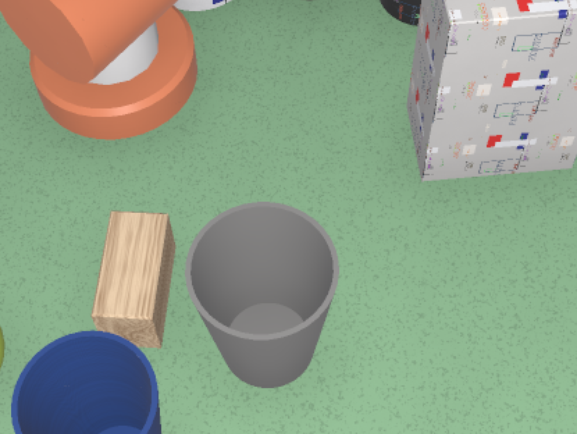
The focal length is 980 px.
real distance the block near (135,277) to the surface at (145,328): 31 mm
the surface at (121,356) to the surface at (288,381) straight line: 124 mm
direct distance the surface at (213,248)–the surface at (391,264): 139 mm
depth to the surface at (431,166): 649 mm
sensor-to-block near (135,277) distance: 581 mm
